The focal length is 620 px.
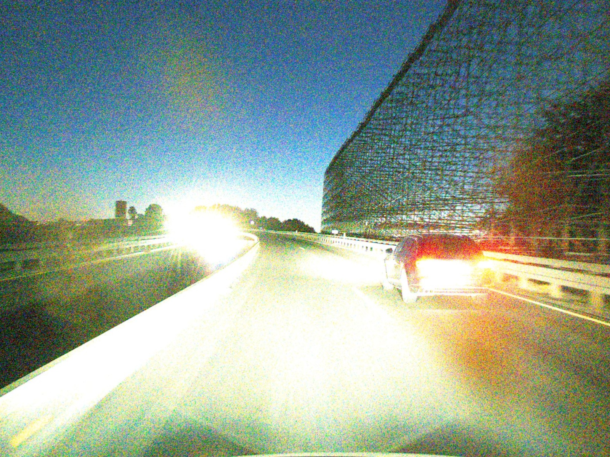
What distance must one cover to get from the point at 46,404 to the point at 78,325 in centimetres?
556

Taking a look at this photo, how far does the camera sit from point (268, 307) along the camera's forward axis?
1199 centimetres

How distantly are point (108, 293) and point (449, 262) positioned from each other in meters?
8.07

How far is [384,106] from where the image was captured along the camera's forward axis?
245 ft

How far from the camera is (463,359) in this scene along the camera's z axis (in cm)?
727

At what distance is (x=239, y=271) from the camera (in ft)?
65.9

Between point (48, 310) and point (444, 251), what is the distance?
740 cm

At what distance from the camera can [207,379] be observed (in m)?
6.28

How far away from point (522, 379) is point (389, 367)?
140cm

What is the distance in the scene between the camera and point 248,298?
13581 millimetres

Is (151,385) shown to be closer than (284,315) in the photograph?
Yes

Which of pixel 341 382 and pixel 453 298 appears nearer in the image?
pixel 341 382

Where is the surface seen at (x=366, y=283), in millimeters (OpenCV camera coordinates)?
(1768, 1501, 17497)

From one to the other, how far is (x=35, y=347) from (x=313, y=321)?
4234 mm

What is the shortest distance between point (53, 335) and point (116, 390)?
3597mm

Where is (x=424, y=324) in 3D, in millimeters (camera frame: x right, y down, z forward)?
(1969, 1505, 10100)

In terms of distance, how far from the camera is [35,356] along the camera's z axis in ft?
24.4

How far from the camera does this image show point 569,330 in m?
9.57

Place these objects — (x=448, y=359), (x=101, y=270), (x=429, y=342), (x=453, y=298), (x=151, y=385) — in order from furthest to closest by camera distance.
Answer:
(x=101, y=270), (x=453, y=298), (x=429, y=342), (x=448, y=359), (x=151, y=385)

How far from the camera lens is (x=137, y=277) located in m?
19.0

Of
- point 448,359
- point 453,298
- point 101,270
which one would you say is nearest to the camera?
point 448,359

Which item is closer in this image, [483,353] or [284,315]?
[483,353]

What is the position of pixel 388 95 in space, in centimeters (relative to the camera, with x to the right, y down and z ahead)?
(935, -1411, 6833)
